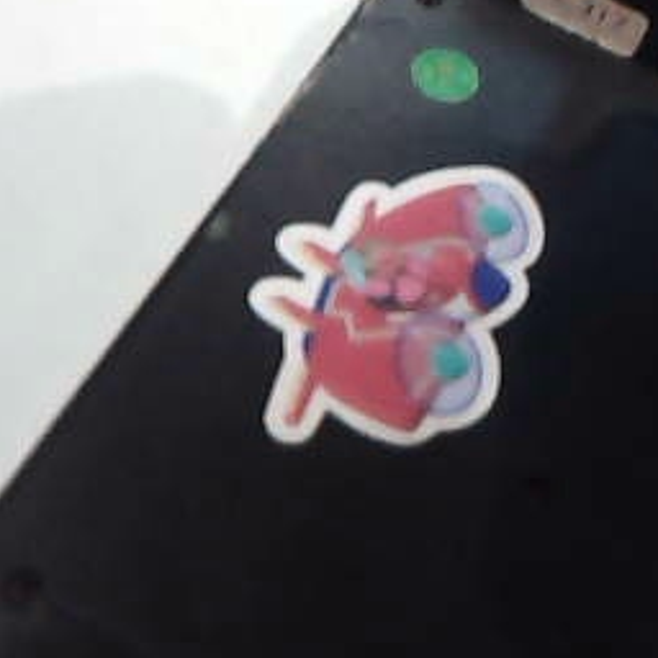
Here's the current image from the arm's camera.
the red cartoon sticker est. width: 35 millimeters
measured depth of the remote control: 142 millimeters
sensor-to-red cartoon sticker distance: 150 millimeters
